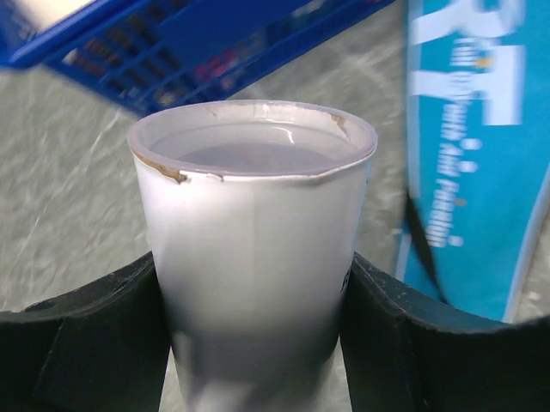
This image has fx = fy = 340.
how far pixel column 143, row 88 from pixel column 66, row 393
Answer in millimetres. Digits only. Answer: 293
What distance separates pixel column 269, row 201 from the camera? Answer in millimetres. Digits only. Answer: 71
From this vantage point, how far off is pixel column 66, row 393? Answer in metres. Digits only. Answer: 0.066
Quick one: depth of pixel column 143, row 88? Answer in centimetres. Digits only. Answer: 30.8
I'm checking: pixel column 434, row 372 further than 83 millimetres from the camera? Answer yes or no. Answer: No
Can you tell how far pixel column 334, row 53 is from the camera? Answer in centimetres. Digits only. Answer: 39.7
